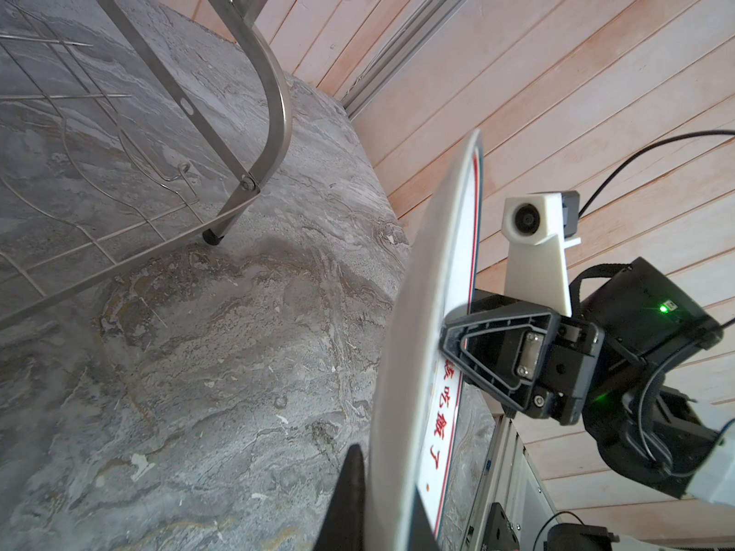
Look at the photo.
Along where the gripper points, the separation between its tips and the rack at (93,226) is 14.6 cm.
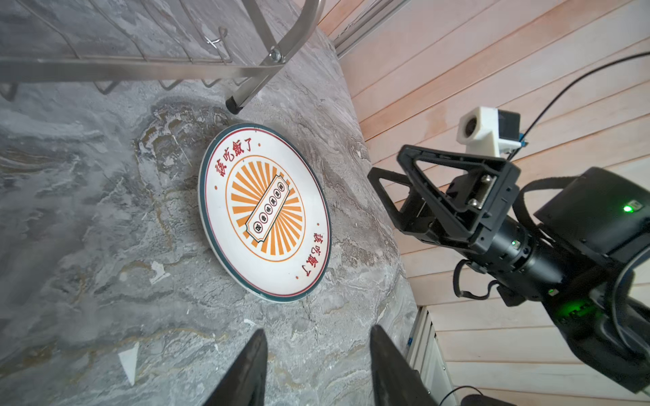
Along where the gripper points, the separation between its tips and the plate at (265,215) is 14.6 cm.
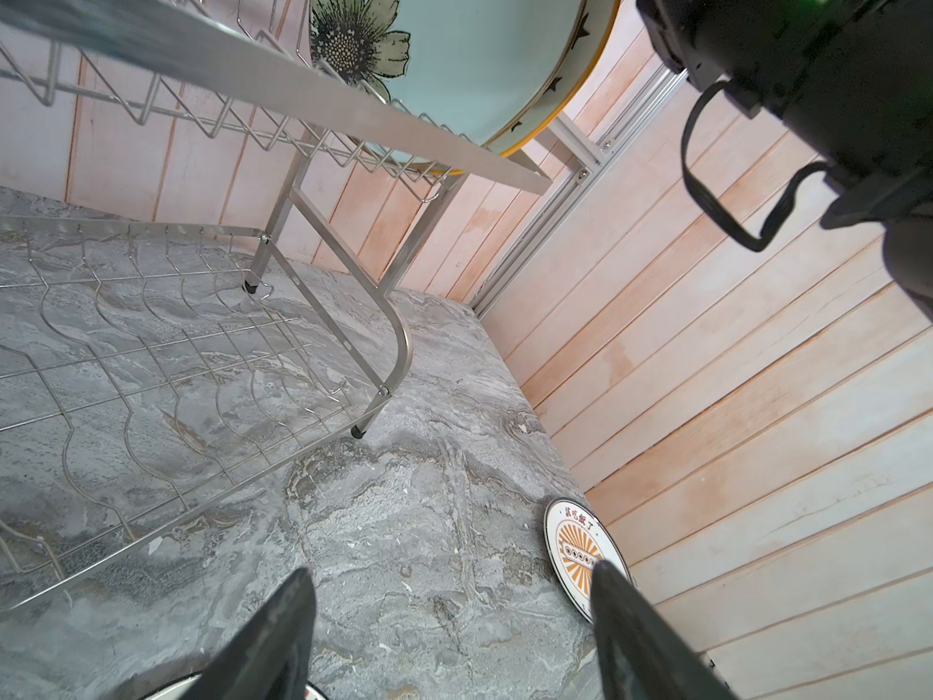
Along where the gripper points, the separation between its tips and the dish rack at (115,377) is 23.5 cm.
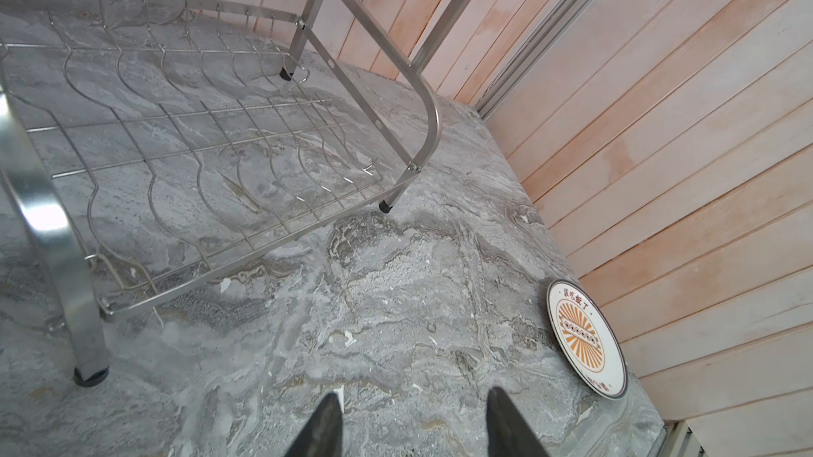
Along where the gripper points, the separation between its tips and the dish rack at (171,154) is 24.1 cm.
